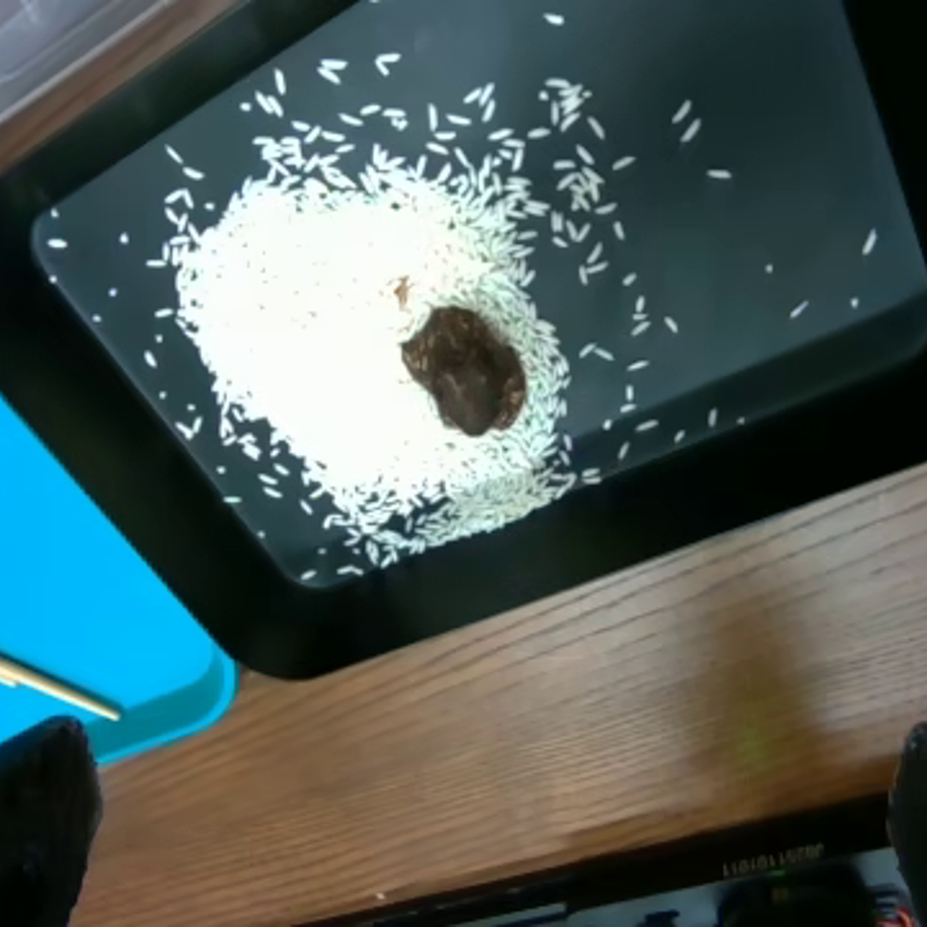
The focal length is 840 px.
In the gripper's forward direction, the gap from the tips to the black tray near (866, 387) measures 17.6 centimeters.
The black tray lies to the gripper's right.
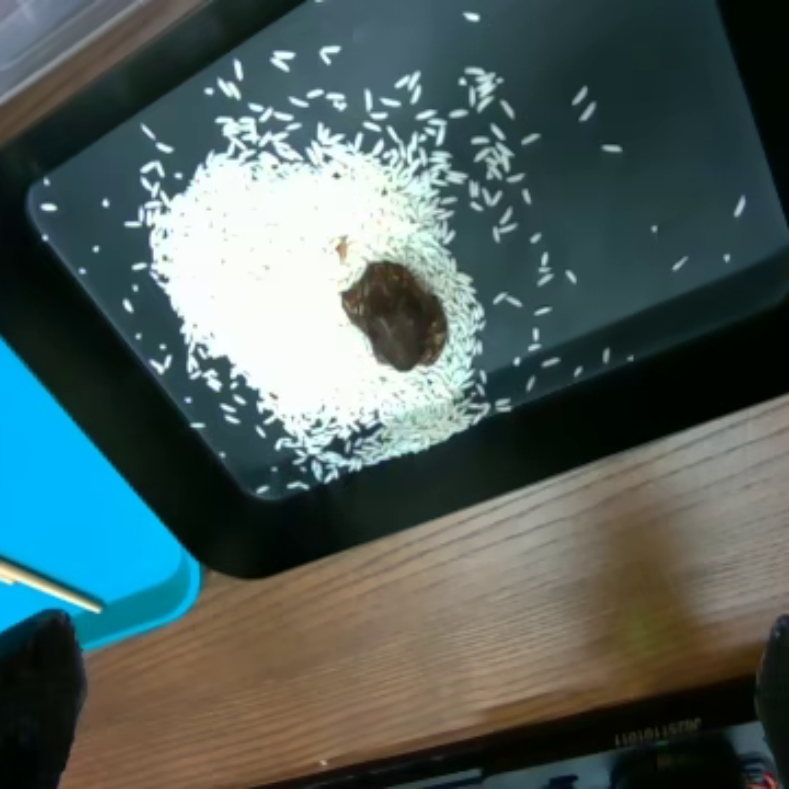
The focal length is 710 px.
In the gripper's forward direction, the gap from the tips to the black tray near (741, 332) measures 17.5 centimeters.
The black tray near (741, 332) lies to the gripper's right.
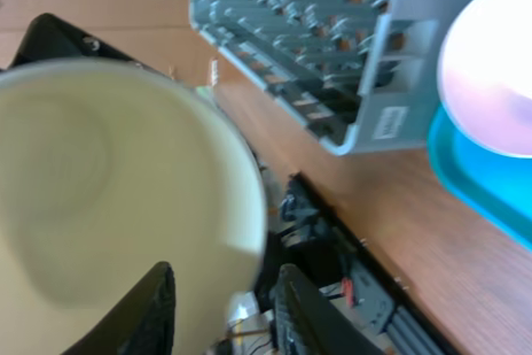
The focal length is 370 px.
In the gripper's forward direction, the gap from the tips to the tray near (529, 193) measures 17.9 centimeters.
The tray near (529, 193) lies to the gripper's right.
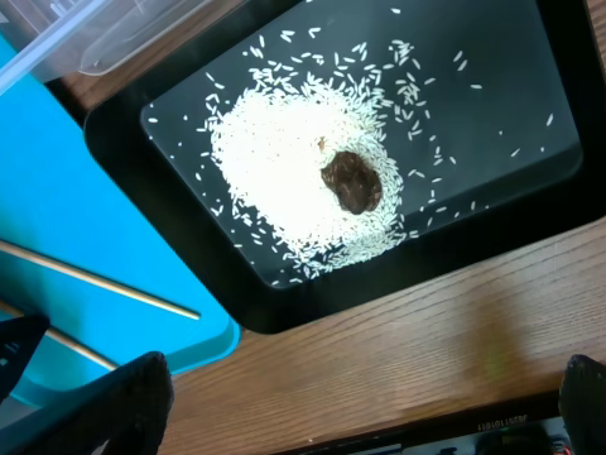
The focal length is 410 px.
In the gripper's forward direction, the gap from the tips to the black tray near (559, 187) measures 17.4 centimeters.
The black tray lies to the gripper's right.
